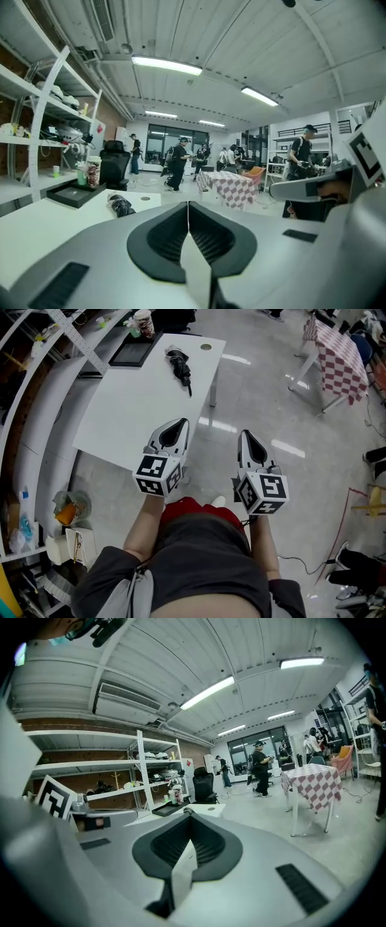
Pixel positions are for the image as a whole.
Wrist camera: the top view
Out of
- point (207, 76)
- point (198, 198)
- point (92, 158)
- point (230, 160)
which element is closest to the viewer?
point (92, 158)

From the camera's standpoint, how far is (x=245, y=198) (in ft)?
4.54

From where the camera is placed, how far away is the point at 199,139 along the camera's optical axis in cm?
512.4

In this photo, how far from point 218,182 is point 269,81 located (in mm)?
2569

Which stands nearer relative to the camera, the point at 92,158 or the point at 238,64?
the point at 92,158

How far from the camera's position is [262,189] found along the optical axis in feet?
11.02

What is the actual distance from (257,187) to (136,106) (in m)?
5.58

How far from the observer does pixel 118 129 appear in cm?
353.7

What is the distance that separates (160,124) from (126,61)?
3.43m

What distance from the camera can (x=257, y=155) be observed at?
476.2cm

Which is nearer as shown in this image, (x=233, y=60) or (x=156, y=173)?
(x=233, y=60)

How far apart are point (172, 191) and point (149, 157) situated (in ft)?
8.22

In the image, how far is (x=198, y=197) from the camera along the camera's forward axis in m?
2.64

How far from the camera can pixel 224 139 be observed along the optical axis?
5289mm

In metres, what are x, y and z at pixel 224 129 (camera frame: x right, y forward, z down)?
(1.637, 5.285, -1.276)

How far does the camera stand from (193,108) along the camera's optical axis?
3.88 metres

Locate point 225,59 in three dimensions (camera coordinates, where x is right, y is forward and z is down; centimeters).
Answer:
(64.2, 154.8, -179.0)
